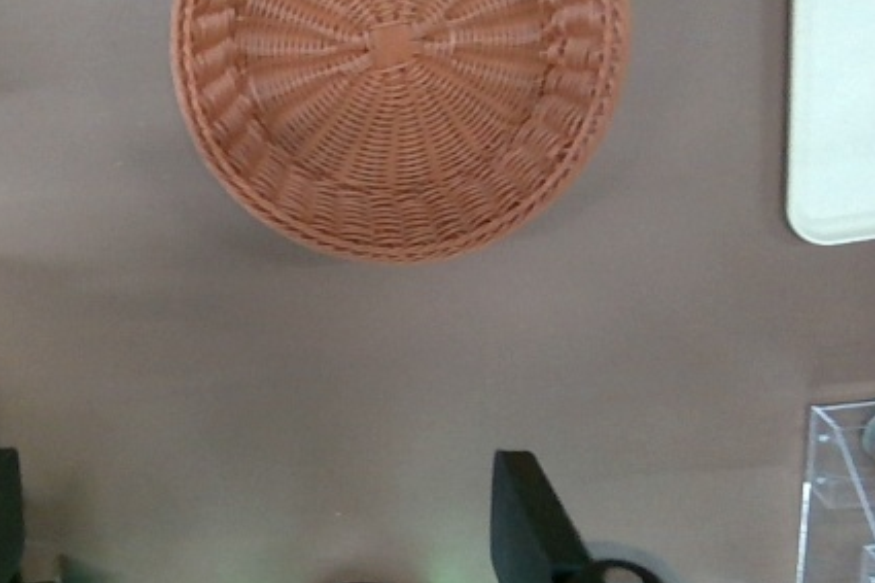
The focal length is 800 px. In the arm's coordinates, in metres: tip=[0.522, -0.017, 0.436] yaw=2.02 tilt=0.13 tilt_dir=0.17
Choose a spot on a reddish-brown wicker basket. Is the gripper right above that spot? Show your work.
Reddish-brown wicker basket: pixel (400, 31)
Going straight down, the gripper lands at: (322, 108)
Gap right in the image ≈ 0.054 m
Gap up in the image ≈ 0.053 m
Image right, in the arm's axes = (cos(yaw), sin(yaw)) = (cos(2.02), sin(2.02)) = (-0.434, 0.901)
Image up, in the arm's axes = (-sin(yaw), cos(yaw)) = (-0.901, -0.434)
Move = gap right × image right + gap up × image up = 0.054 × (-0.434, 0.901) + 0.053 × (-0.901, -0.434) = (-0.071, 0.026) m
Target = tip + move = (0.522, -0.017) + (-0.071, 0.026) = (0.451, 0.009) m
Distance to move = √((-0.071)² + 0.026²) = 0.076 m
Lined up (within 0.02 m)? 0.076 ≥ 0.02, so no
